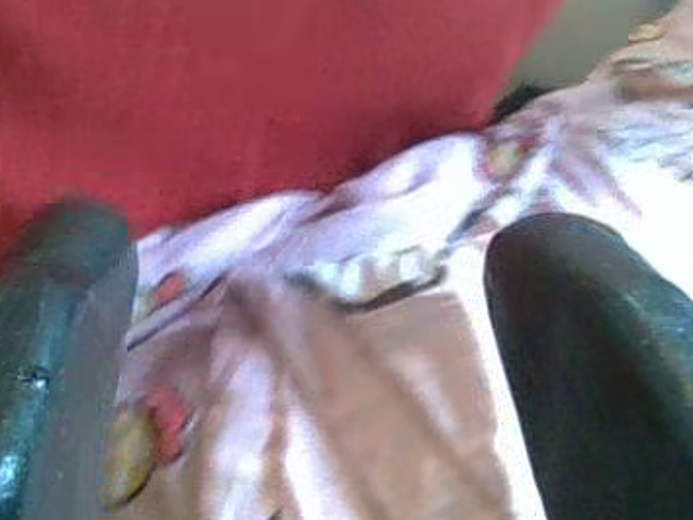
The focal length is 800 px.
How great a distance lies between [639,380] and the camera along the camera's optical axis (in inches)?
2.80

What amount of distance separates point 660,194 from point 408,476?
0.480 meters

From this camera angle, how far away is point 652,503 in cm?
7.0

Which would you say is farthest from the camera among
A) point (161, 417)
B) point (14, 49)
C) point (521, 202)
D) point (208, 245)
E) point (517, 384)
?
point (521, 202)

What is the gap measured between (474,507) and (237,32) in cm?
33.9

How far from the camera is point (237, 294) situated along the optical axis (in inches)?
22.78

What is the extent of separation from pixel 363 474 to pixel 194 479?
0.346 ft

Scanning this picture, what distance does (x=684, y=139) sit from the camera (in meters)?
0.945

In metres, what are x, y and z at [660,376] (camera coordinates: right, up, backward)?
(0.026, -0.009, -0.069)

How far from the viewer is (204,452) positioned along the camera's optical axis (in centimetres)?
50.9

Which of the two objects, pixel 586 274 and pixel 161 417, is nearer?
pixel 586 274

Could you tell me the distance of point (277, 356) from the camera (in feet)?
1.803

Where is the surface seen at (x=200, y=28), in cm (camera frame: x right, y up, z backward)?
(-9.6, 15.2, -50.7)

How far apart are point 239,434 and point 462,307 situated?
0.542ft

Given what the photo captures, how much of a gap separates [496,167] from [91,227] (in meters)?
0.799

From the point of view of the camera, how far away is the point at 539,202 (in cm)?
80.3

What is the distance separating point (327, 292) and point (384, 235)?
96 millimetres

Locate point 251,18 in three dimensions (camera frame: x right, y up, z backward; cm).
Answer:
(-6.6, 16.6, -53.6)

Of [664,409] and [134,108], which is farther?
[134,108]

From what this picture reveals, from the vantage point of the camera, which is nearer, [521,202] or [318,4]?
[318,4]

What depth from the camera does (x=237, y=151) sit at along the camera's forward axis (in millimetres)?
661

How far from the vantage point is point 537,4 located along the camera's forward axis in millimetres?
822

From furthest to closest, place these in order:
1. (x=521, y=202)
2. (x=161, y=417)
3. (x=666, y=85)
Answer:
(x=666, y=85) > (x=521, y=202) > (x=161, y=417)
